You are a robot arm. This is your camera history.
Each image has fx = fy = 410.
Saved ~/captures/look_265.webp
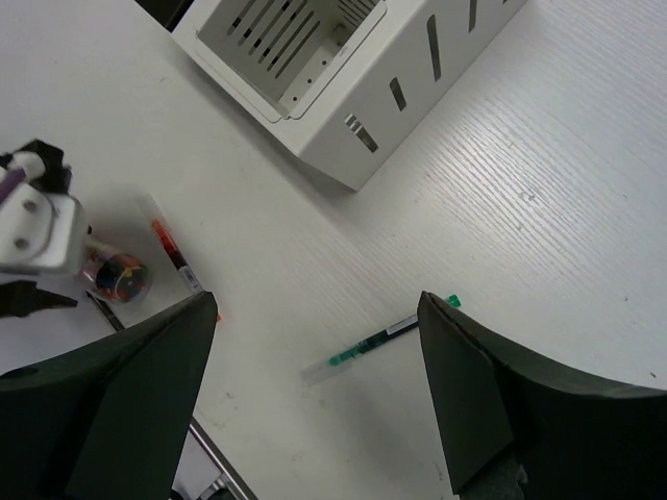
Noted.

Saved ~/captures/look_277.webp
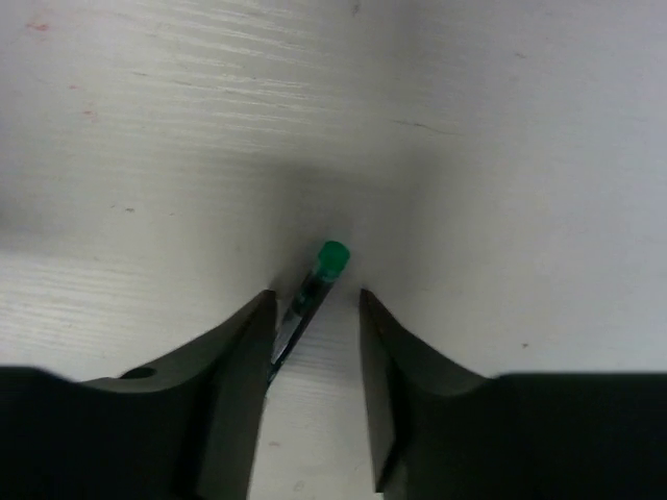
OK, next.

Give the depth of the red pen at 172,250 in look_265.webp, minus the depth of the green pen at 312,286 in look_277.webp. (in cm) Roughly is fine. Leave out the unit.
24
